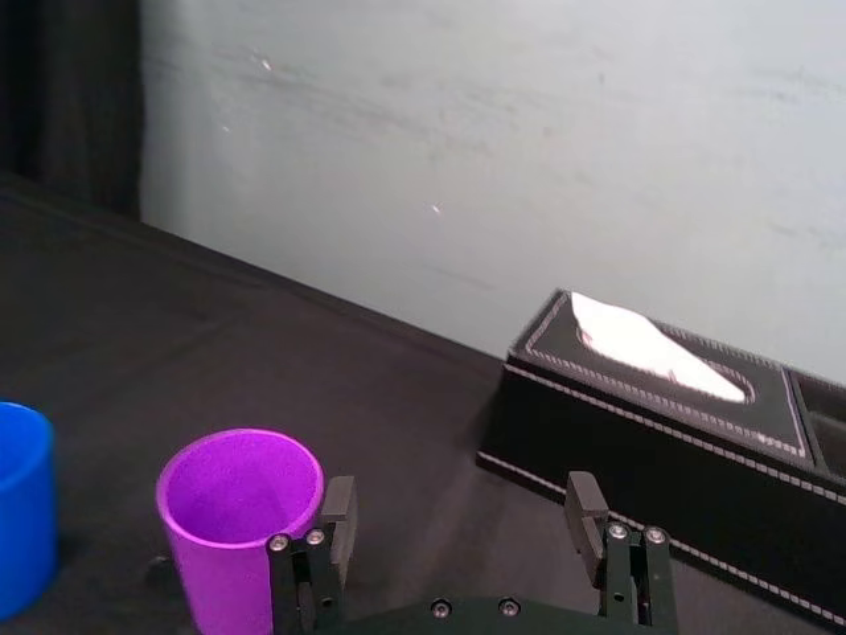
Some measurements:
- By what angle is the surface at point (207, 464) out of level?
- 85 deg.
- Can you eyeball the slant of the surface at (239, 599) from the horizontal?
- 82 deg.
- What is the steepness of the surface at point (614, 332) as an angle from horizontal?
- 27 deg.
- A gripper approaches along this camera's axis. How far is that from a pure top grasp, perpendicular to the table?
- 62 deg.
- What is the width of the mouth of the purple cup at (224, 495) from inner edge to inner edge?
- 60 mm.
